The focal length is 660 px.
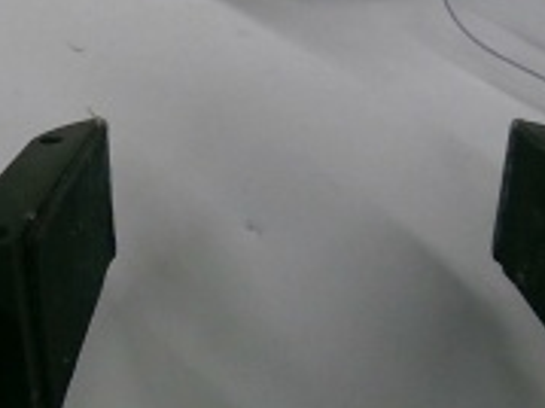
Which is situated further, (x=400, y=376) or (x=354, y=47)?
(x=354, y=47)

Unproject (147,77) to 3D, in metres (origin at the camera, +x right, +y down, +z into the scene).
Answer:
(-0.025, -0.026, 0.132)

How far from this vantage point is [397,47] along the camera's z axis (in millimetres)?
138

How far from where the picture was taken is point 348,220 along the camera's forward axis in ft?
0.393

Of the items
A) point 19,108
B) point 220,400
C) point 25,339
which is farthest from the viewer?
point 19,108

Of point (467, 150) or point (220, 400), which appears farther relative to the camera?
point (467, 150)

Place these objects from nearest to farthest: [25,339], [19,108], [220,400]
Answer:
[25,339] → [220,400] → [19,108]

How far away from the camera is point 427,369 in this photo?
10.9 centimetres

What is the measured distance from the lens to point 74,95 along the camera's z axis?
0.129 meters

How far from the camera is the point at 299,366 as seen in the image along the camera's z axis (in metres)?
0.108

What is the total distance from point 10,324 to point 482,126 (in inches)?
3.78

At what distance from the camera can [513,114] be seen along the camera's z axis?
13.2cm

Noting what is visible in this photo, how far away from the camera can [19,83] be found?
0.130m

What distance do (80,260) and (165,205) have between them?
3.8 centimetres

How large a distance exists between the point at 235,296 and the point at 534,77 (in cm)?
7.6

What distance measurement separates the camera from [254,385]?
10.7 centimetres

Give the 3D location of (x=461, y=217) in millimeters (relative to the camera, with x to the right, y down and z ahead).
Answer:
(34, 2, 121)

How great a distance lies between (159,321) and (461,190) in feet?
0.194

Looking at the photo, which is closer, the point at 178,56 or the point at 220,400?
the point at 220,400

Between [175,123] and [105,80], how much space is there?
0.018 m

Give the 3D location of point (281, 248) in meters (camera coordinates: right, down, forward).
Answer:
(0.002, 0.007, 0.117)

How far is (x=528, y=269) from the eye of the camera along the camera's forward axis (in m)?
0.096

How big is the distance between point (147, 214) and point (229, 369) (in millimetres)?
31
